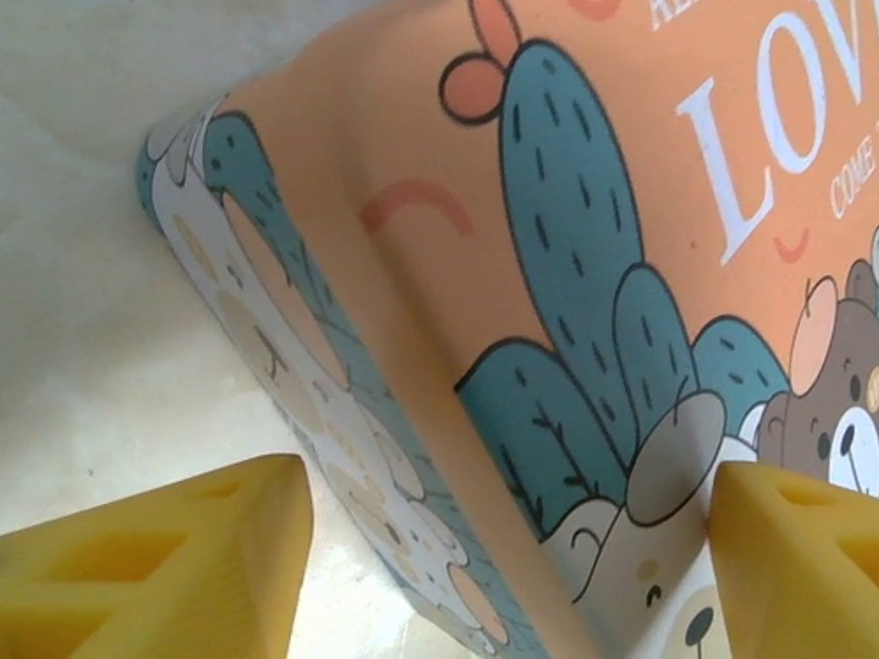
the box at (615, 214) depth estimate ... 80 mm
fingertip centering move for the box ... 12 mm to the right, then 40 mm up
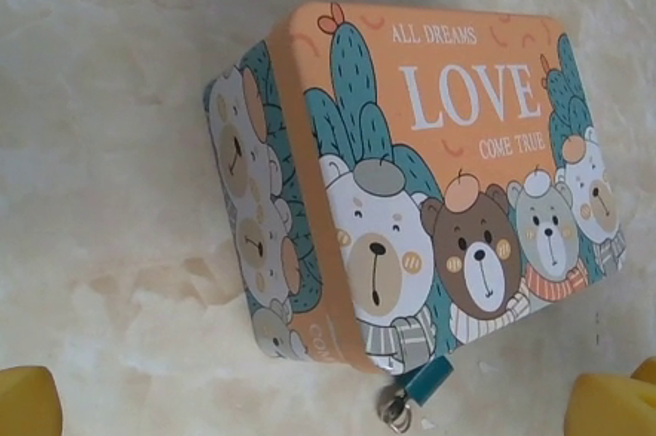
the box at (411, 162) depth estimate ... 211 mm
